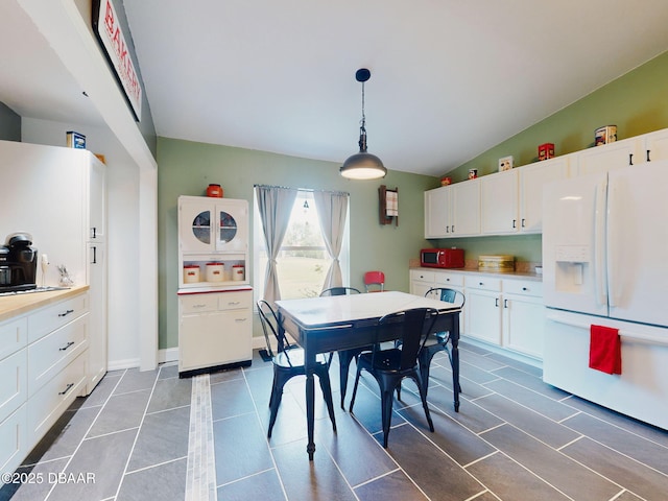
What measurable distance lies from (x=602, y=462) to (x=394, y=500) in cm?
130

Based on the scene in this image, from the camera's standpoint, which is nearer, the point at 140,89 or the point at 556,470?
the point at 556,470

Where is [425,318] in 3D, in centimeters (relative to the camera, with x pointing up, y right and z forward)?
(-46, 62, 200)

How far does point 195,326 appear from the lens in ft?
9.45

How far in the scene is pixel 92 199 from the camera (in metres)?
2.53

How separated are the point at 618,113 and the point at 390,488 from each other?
151 inches

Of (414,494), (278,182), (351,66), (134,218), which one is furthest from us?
(278,182)

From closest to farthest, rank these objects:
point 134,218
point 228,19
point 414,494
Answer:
point 414,494 → point 228,19 → point 134,218

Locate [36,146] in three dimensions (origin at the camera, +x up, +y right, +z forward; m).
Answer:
(0.82, -2.34, 2.32)

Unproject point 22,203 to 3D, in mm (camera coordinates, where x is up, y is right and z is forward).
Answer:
(371, -2432, 2301)

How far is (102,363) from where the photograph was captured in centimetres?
284

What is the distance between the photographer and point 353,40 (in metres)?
2.25

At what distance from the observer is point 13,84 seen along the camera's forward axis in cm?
217

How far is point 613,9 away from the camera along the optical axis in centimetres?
217

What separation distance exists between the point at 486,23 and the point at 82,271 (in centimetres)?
375

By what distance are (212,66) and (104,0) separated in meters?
1.14

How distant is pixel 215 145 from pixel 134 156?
1023 millimetres

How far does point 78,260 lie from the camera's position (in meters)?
2.44

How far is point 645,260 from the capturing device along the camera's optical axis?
2.01m

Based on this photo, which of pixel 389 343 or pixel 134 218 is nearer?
pixel 134 218

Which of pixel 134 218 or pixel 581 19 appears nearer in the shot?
pixel 581 19

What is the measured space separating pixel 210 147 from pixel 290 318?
2.47 meters

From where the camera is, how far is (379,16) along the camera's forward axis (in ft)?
6.83
